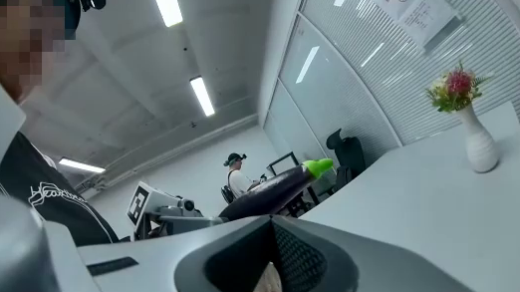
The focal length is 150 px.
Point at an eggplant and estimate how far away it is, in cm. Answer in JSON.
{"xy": [273, 194], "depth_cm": 15.4}
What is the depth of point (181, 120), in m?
4.384
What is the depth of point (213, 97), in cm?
420.5
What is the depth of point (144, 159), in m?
4.072
